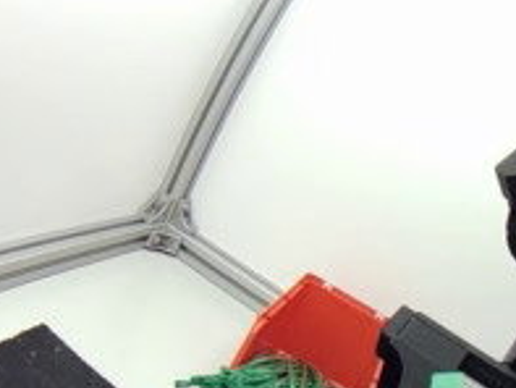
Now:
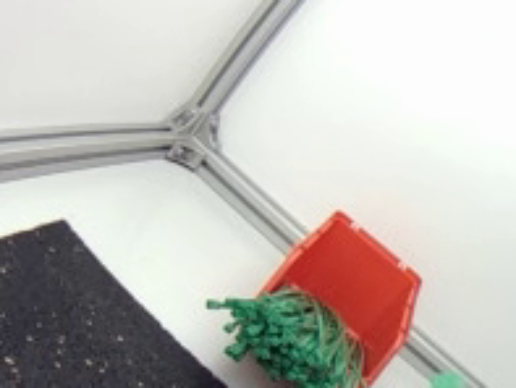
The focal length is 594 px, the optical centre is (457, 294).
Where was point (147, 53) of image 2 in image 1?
[104, 154]
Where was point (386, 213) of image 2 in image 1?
[363, 263]
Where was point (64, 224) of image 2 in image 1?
[44, 327]
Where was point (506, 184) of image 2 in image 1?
[471, 218]
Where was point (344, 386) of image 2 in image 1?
out of view
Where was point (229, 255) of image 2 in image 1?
[211, 332]
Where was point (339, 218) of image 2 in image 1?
[309, 281]
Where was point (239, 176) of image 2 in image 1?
[217, 254]
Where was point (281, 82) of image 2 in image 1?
[241, 157]
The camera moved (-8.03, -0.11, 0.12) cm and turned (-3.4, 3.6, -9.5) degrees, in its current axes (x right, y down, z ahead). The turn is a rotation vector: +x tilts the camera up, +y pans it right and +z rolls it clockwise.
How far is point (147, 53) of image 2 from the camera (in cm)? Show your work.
Same point in image 1: (104, 154)
Lens distortion: too large to triangulate
Depth by eye: about 62.1 cm
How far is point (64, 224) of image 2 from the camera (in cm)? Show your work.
Same point in image 1: (44, 327)
Lens distortion: too large to triangulate
Depth by eye: about 48.3 cm
